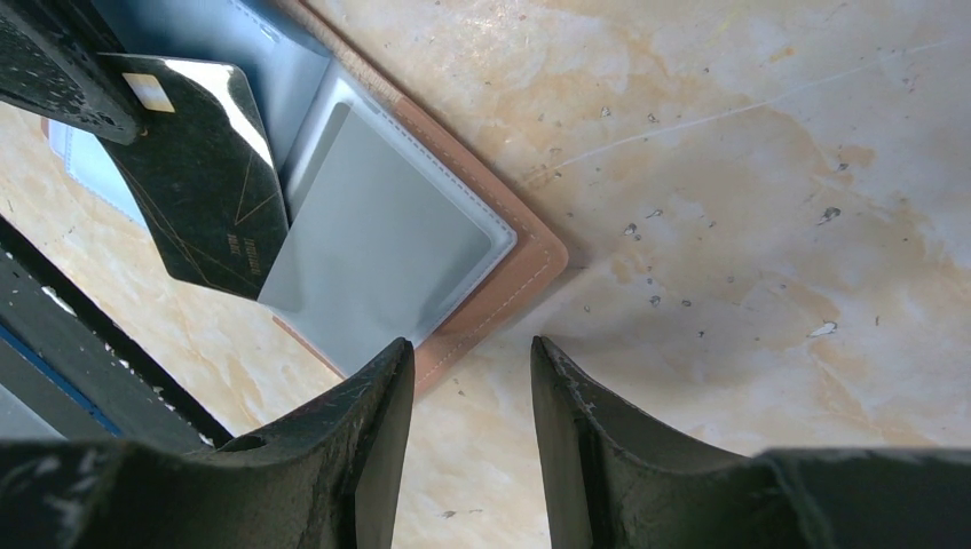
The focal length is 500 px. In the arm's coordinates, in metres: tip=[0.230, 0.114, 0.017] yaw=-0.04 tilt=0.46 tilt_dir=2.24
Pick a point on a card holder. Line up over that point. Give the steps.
Card holder: at (395, 247)
Where the gripper would land: (472, 346)
Gap right in the picture ~ -0.022 m
Gap up in the picture ~ 0.031 m
Picture right, in the arm's axes = (cos(yaw), sin(yaw)) = (cos(-0.04), sin(-0.04)) = (0.999, -0.040)
Picture up, in the arm's axes = (-sin(yaw), cos(yaw)) = (0.040, 0.999)
Move = gap right * picture right + gap up * picture up = -0.022 * (0.999, -0.040) + 0.031 * (0.040, 0.999) = (-0.021, 0.032) m
Target = tip + move = (0.230, 0.114) + (-0.021, 0.032) = (0.209, 0.146) m
Distance to move = sqrt((-0.021)**2 + 0.032**2) = 0.038 m
Lined up before the move (within 0.02 m)? 0.038 >= 0.02, so no
